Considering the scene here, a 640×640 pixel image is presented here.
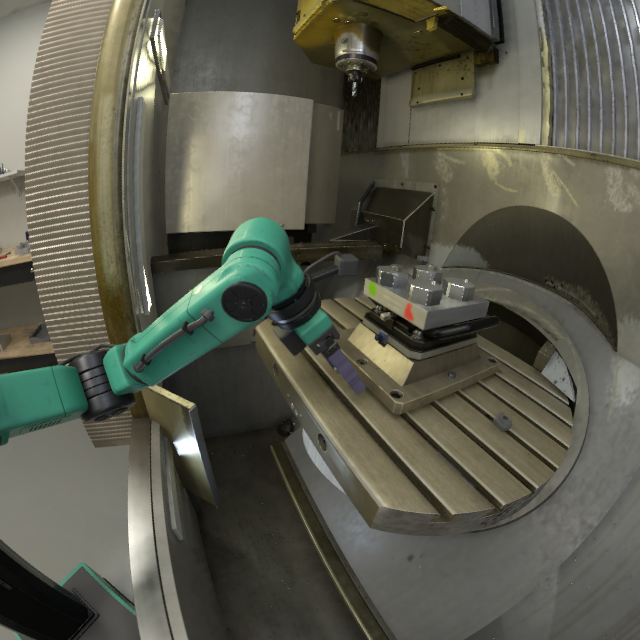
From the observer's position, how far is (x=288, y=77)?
3.875 feet

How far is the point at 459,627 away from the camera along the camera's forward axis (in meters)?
0.30

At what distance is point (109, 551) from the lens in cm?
71.7

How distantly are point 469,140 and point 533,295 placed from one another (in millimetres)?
487

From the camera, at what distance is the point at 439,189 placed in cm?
84.0

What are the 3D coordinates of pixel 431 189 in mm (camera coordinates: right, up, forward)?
(356, 416, 866)

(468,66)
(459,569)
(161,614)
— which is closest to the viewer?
(161,614)

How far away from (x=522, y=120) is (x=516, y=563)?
3.192ft

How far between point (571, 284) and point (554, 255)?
8.0 centimetres

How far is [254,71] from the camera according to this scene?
1107mm

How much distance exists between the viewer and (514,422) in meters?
0.40

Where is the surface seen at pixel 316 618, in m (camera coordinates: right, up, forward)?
(-0.009, -0.743, 0.498)

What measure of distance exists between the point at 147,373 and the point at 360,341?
14.38 inches

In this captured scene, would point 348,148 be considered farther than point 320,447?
Yes

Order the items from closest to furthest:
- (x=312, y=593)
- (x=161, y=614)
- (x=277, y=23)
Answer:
(x=161, y=614) < (x=312, y=593) < (x=277, y=23)

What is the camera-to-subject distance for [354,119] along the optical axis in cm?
126.9

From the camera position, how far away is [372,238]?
1.00m

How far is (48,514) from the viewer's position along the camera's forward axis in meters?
0.74

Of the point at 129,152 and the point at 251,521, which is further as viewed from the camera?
the point at 251,521

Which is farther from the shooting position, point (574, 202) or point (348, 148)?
point (348, 148)

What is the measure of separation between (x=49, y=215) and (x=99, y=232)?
0.11 meters

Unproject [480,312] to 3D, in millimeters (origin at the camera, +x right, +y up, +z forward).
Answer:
(282, 13, 485)

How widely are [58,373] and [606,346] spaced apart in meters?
0.94
